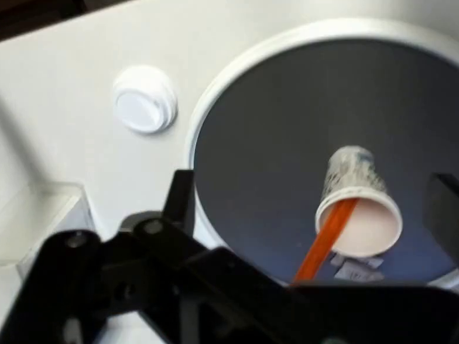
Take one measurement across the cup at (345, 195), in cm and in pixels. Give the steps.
True size ~ 12.8 cm
Edge pixels: (329, 161), (374, 254)
Size in the image = sqrt((374 - 329)**2 + (254 - 161)**2) = 103 px
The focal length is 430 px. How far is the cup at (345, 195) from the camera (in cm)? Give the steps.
Distance = focal length * true size / size in the image = 430 * 12.8 / 103 = 53.4 cm
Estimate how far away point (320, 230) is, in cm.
47.8
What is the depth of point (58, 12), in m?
1.306
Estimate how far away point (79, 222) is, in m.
0.701
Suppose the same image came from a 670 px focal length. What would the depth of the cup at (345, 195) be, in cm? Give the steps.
Distance = focal length * true size / size in the image = 670 * 12.8 / 103 = 83.3 cm
